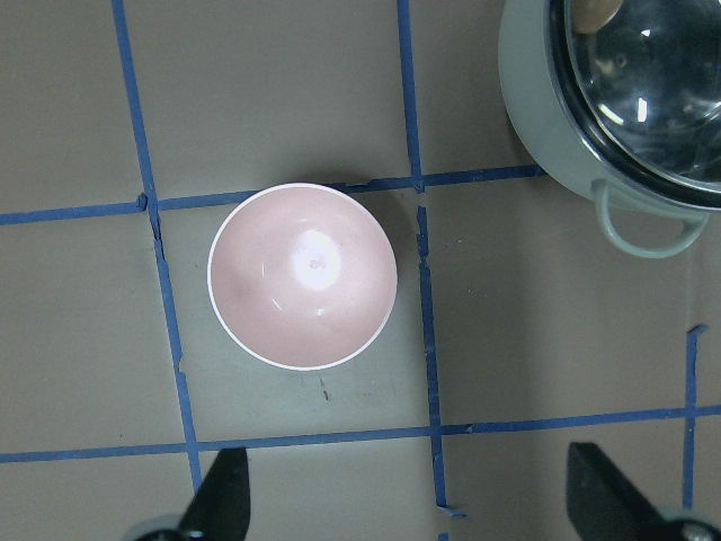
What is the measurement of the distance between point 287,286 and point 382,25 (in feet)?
0.781

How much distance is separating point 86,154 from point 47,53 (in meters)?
0.090

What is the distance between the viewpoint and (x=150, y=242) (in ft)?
1.567

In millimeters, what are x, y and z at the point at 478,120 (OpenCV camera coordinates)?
(97, -128, 447)

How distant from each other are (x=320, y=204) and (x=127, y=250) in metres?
0.191

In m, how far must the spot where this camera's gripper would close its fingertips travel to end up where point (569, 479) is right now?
0.048

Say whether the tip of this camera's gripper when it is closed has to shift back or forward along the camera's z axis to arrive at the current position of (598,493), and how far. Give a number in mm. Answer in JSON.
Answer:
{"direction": "back", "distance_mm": 34}

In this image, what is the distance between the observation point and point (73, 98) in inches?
17.97

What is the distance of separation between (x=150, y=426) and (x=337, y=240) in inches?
10.36

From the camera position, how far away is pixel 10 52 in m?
0.451

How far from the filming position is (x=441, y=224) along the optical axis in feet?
1.524

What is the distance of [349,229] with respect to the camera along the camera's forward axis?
450 mm

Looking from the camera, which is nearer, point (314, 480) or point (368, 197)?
point (368, 197)

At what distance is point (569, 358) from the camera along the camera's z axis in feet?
1.584

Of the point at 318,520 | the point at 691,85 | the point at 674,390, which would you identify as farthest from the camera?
the point at 318,520

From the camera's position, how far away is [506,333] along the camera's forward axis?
18.92 inches

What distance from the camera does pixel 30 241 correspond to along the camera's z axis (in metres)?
0.481

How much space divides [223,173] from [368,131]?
0.134 meters

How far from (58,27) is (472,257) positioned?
0.412 meters

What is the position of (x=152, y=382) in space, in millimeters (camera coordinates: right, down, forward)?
(-205, 109, 502)

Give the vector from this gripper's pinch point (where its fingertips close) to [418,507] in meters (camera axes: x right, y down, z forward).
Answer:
(0.041, 0.178, 0.356)

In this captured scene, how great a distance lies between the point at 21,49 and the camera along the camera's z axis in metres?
0.450

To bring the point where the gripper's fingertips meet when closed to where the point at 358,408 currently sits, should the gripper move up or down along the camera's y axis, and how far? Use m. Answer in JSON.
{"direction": "down", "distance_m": 0.075}

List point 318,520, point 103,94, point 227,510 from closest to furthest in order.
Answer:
point 227,510, point 103,94, point 318,520

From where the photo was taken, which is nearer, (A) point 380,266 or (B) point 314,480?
(A) point 380,266

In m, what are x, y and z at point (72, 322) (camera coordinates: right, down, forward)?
(-0.278, 0.051, 0.494)
